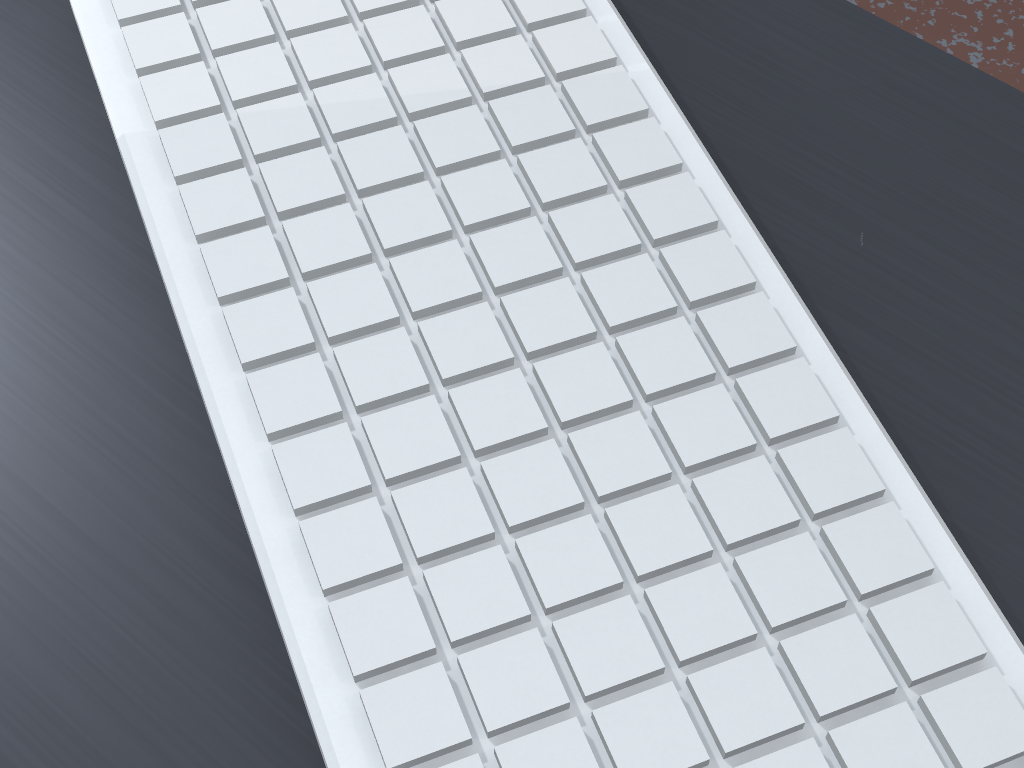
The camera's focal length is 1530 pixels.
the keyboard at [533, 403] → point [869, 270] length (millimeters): 95
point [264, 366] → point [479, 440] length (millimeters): 50
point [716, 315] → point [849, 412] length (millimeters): 35
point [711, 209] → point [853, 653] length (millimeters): 111
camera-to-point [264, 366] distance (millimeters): 324
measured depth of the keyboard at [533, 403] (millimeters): 315
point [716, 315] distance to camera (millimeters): 329
